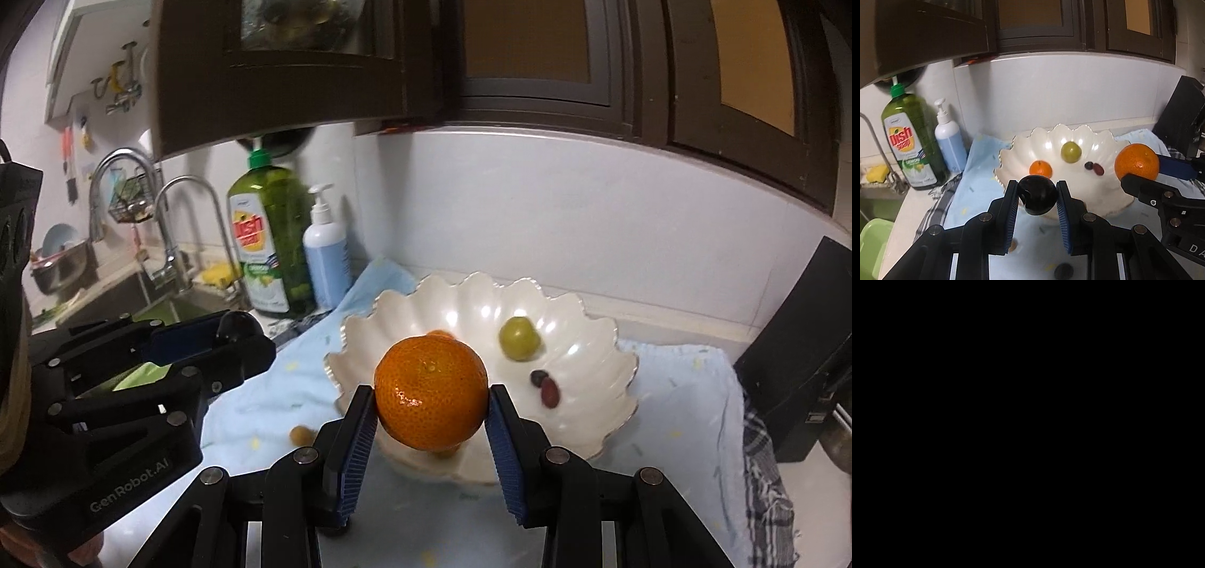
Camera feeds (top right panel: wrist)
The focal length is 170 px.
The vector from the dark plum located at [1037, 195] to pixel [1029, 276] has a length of 17.2 cm.
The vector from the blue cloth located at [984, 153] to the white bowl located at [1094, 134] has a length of 28.1 cm.
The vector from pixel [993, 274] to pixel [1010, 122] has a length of 33.8 cm.
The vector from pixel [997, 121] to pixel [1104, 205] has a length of 30.9 cm.
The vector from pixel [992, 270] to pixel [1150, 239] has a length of 22.9 cm.
